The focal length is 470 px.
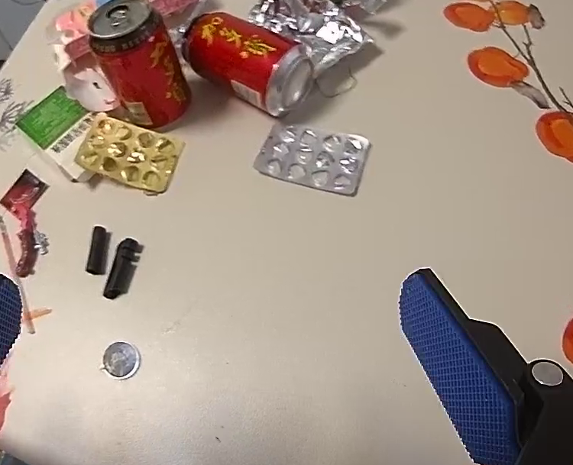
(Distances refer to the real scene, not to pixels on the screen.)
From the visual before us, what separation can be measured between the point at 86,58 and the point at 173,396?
361 millimetres

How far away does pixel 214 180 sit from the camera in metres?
0.379

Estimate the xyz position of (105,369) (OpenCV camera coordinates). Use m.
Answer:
(-0.127, 0.104, 0.314)

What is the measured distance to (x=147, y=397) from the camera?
30.4 cm

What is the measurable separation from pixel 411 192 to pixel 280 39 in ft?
0.532

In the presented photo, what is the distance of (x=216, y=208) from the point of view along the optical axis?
0.367 m

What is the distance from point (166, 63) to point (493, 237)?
0.958 feet

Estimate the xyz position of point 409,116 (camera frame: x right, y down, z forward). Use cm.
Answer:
(10.9, -9.7, 39.1)

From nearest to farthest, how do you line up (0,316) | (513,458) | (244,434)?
(513,458) → (0,316) → (244,434)

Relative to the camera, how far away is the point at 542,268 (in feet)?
1.049

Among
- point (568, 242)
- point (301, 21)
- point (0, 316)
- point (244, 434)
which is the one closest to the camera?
point (0, 316)

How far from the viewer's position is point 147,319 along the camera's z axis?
32.9 centimetres

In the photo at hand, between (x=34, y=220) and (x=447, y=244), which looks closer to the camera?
(x=447, y=244)

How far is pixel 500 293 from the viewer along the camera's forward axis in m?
0.316

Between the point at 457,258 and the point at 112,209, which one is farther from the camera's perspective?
the point at 112,209

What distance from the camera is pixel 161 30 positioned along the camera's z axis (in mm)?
331

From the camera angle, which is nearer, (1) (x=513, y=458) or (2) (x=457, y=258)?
(1) (x=513, y=458)

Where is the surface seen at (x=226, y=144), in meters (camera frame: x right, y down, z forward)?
(-0.051, -0.075, 0.394)

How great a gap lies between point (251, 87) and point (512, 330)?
274 millimetres

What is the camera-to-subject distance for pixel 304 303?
1.076ft

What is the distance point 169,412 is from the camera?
0.980 ft

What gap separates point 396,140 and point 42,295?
1.044 feet

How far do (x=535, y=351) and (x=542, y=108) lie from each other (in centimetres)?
22.2
